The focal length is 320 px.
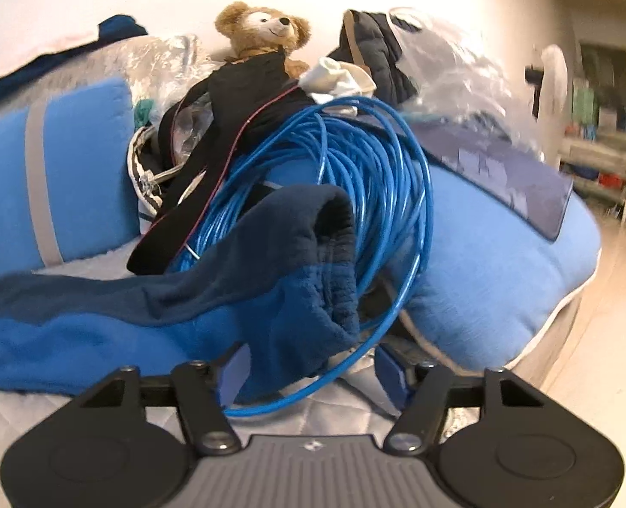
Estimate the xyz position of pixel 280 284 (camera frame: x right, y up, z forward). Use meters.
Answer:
(-0.020, -0.019, 0.197)

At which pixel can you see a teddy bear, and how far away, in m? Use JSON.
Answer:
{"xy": [265, 29], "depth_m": 0.666}

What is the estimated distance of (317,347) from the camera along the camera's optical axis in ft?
0.609

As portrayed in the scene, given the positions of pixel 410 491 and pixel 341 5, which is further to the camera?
pixel 341 5

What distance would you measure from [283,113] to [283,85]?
0.584 feet

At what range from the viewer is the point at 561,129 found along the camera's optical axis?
7.757ft

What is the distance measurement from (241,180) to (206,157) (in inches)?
3.56

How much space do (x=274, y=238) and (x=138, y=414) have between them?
14.9 centimetres

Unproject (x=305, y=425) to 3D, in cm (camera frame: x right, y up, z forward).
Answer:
(-0.5, -11.5, 19.2)

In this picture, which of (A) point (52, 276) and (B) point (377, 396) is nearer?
(B) point (377, 396)

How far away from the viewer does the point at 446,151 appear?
30.3cm

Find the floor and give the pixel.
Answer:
[604, 317]

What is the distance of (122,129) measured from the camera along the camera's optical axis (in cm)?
47.4

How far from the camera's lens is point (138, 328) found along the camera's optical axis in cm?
25.5

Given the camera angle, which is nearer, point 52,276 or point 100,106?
point 52,276

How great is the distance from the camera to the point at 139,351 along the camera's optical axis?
23.3 cm

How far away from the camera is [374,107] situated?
291 mm

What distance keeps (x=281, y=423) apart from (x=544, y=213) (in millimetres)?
300

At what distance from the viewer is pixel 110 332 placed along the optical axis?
0.788 ft
